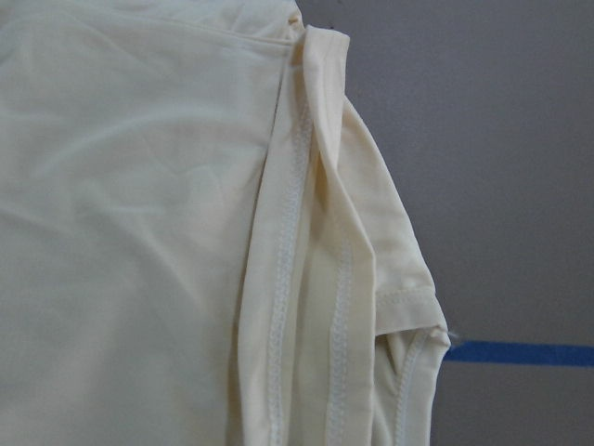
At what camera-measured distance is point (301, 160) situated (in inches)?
8.51

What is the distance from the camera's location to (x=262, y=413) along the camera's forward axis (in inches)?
7.07

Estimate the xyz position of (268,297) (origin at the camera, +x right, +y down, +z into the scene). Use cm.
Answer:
(-1.3, 3.5, 19.5)

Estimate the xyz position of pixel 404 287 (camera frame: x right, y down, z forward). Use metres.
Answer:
(0.051, 0.032, 0.206)

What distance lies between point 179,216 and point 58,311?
0.065 m

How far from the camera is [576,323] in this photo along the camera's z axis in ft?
0.699

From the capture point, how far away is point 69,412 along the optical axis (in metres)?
0.172

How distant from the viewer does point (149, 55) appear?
0.234 m

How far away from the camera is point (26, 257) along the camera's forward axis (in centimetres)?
19.1

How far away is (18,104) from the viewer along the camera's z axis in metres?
0.216

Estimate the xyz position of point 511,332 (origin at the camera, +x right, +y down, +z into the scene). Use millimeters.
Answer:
(104, 54, 209)

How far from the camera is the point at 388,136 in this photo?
239mm

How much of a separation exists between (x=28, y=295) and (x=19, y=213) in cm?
3.8

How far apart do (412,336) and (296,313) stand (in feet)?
0.182

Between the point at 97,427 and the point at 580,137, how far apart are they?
0.290 m

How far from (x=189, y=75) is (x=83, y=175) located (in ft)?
0.255

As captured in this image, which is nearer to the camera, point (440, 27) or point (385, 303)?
point (385, 303)

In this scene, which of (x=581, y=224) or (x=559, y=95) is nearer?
(x=581, y=224)

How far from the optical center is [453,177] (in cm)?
23.4

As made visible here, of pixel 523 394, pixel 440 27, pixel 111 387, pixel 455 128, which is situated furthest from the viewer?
pixel 440 27

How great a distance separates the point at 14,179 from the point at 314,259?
0.481 ft

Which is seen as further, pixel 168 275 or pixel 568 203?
pixel 568 203

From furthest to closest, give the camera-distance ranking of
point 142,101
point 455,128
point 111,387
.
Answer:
point 455,128
point 142,101
point 111,387
